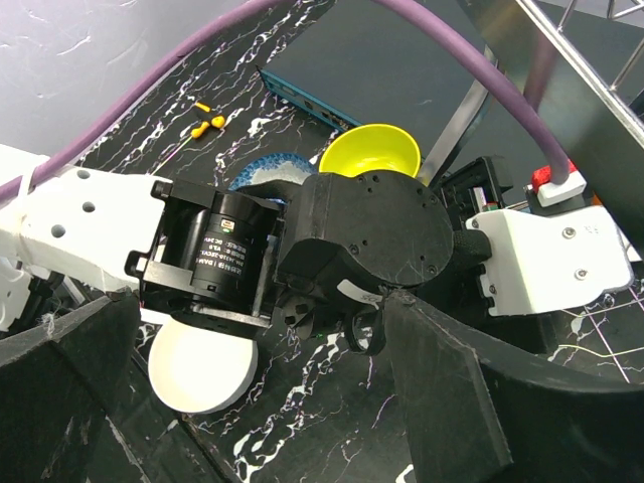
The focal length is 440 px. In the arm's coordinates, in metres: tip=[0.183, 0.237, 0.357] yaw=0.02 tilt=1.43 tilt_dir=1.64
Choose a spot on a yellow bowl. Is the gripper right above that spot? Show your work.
Yellow bowl: pixel (373, 146)
Spot straight below the gripper: (383, 436)
Gap right in the image ≈ 0.037 m (as if seen from straight overhead; perspective puts the point's pixel left of the landing spot)
Gap up in the image ≈ 0.311 m
Image right, in the arm's axes = (cos(yaw), sin(yaw)) = (cos(0.02), sin(0.02)) = (1.000, 0.020)
Image up, in the arm's axes = (-sin(yaw), cos(yaw)) = (-0.020, 1.000)
Move = gap right · image right + gap up · image up = 0.037 · (1.000, 0.020) + 0.311 · (-0.020, 1.000) = (0.031, 0.312) m
Goal = tip + move = (0.183, 0.237) + (0.031, 0.312) = (0.214, 0.549) m
Distance to move = √(0.031² + 0.312²) = 0.314 m
Lined up (within 0.02 m)? 0.314 ≥ 0.02, so no
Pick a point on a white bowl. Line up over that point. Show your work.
White bowl: pixel (201, 362)
Spot straight below the gripper: (383, 436)
Gap right in the image ≈ -0.177 m
Gap up in the image ≈ 0.076 m
Image right, in the arm's axes = (cos(yaw), sin(yaw)) = (cos(0.02), sin(0.02)) = (1.000, 0.020)
Image up, in the arm's axes = (-sin(yaw), cos(yaw)) = (-0.020, 1.000)
Move = gap right · image right + gap up · image up = -0.177 · (1.000, 0.020) + 0.076 · (-0.020, 1.000) = (-0.179, 0.072) m
Goal = tip + move = (0.183, 0.237) + (-0.179, 0.072) = (0.004, 0.309) m
Distance to move = √((-0.179)² + 0.072²) = 0.193 m
Lined up already (within 0.02 m)? 0.193 ≥ 0.02, so no
